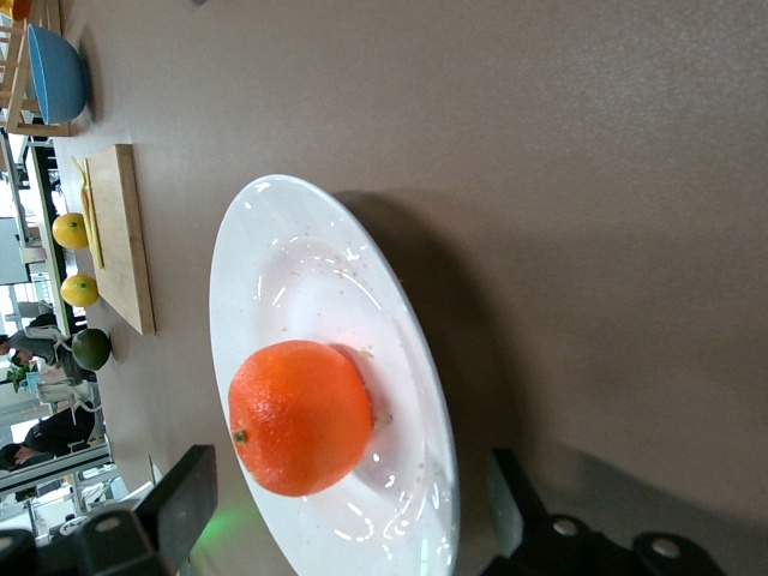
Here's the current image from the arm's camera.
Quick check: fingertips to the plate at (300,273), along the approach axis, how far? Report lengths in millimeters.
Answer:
approximately 101 mm
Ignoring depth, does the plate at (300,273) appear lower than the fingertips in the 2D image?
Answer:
no
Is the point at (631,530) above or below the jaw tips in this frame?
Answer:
below
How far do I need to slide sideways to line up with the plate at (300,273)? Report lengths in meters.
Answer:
0.036 m to the left
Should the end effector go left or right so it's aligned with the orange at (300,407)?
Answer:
left
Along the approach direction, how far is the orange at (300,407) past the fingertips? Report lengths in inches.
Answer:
approximately 1.5 in
